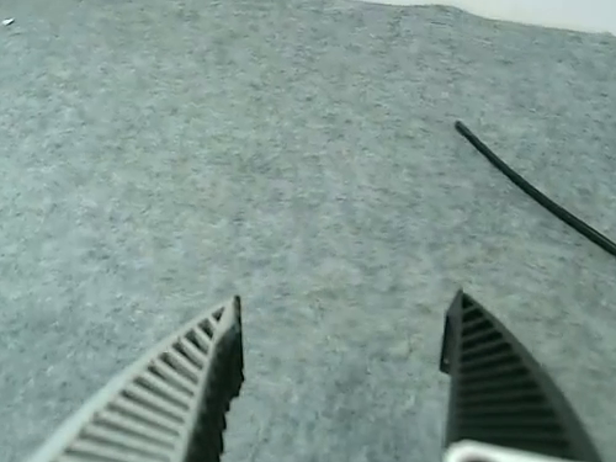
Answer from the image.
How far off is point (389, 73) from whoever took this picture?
13.6in
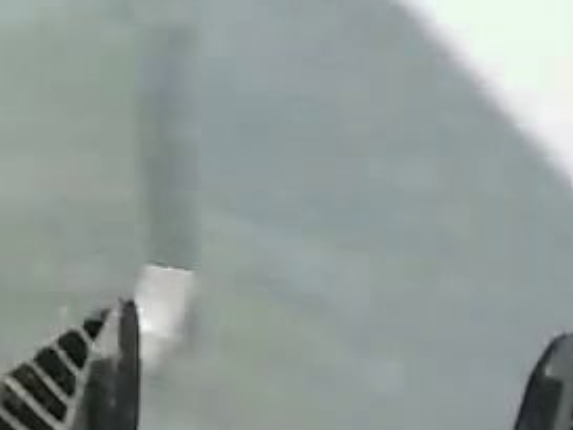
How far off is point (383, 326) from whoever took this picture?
16.7in
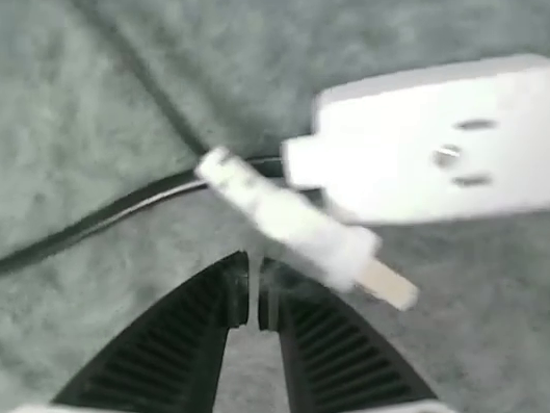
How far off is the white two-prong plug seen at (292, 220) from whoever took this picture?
4.2in
